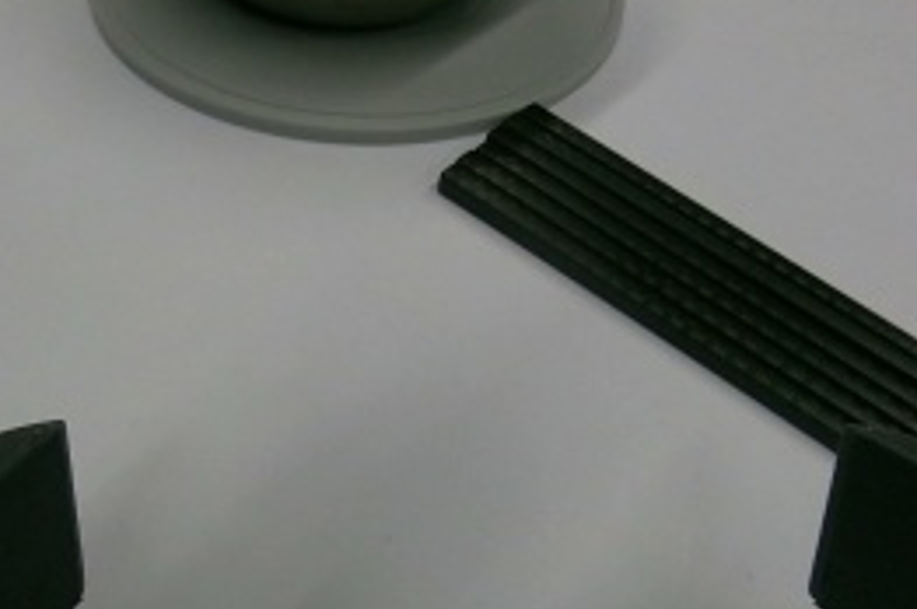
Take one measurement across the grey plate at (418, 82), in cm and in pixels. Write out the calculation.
Real size ≈ 12.6 cm
Edges: (127, 59), (600, 59)
Size in the image = 600 − 127 = 473 px
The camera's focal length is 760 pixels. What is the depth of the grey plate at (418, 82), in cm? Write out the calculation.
Depth = focal length × real size ÷ size in the image = 760 × 12.6 ÷ 473 = 20.2 cm
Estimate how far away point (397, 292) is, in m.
0.163
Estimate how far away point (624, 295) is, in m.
0.162
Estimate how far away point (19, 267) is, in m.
0.163
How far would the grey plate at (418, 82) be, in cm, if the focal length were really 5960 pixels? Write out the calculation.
Depth = focal length × real size ÷ size in the image = 5960 × 12.6 ÷ 473 = 158.8 cm
